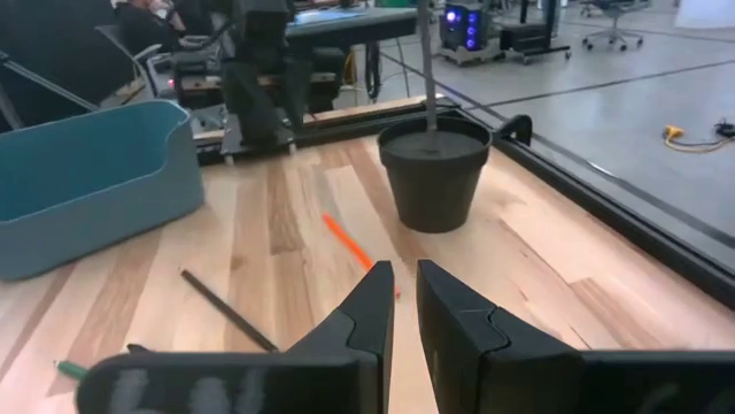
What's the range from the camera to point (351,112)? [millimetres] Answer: 765 millimetres
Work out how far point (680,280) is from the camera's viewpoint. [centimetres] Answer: 32.9 centimetres
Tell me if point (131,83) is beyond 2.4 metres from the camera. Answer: Yes
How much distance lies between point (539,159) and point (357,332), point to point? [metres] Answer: 0.516 metres
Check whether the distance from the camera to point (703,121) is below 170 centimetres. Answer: No
